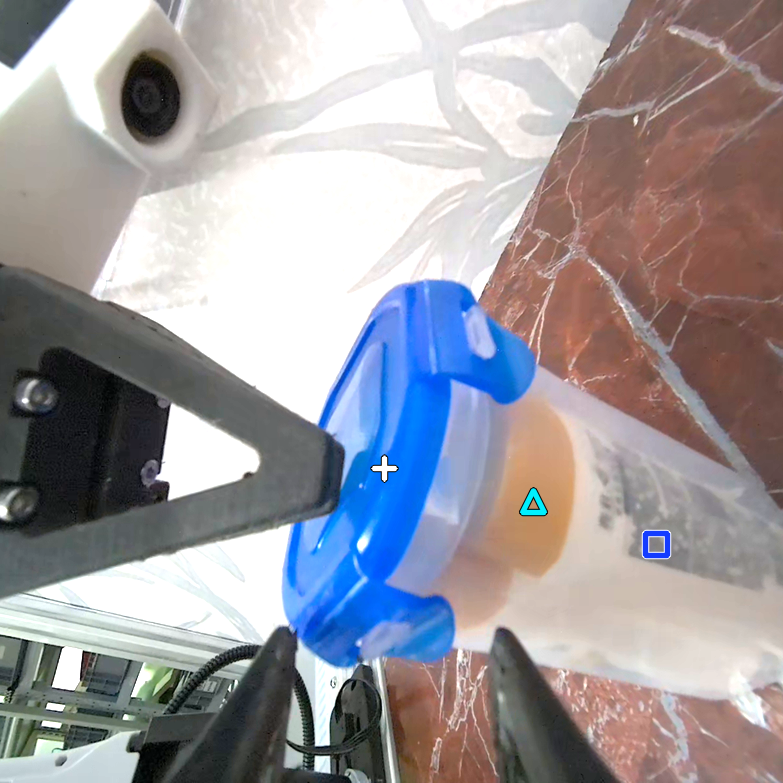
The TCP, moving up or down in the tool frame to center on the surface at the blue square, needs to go 0.4 in up.
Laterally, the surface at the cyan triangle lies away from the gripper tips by 1.2 in to the right.
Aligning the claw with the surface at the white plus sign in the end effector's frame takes 0.0 in to the left and 1.5 in up.
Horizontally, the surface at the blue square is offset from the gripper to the right.
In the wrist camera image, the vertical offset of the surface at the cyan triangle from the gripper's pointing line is 1.1 in up.
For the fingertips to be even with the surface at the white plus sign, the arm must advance 0.3 in.
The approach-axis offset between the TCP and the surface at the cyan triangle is 0.4 in.
